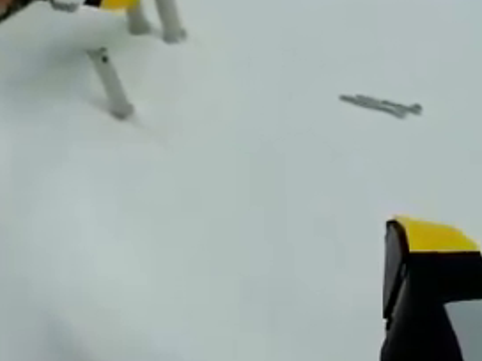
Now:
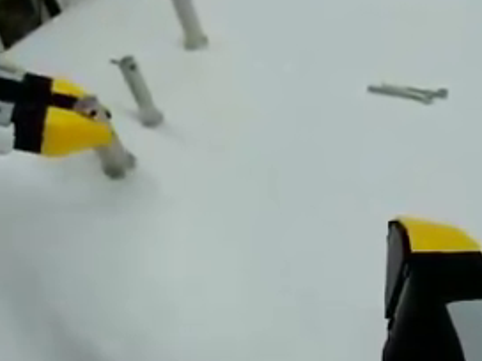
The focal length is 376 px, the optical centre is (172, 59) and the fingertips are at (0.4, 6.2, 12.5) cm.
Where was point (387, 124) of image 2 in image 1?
[362, 136]
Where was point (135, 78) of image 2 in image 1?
[107, 70]
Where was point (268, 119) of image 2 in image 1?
[239, 121]
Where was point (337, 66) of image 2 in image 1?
[315, 71]
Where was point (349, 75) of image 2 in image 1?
[326, 82]
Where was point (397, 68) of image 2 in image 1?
[377, 79]
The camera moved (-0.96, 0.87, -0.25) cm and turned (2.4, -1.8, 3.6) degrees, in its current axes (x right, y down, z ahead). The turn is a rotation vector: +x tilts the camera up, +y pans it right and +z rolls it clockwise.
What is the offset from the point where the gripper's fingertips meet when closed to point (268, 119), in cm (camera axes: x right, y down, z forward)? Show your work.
Match in image 1: (239, 121)
Lens distortion: too large to triangulate
Depth by eye ≈ 26.9 cm
Right of the camera ≈ 7.1 cm
Down from the camera ≈ 4.4 cm
Offset = (right, down, depth) − fingertips = (7.1, 4.4, 26.9) − (0.4, 6.2, 12.5) = (6.7, -1.8, 14.4) cm
If I closed now, would that point be between the fingertips? no
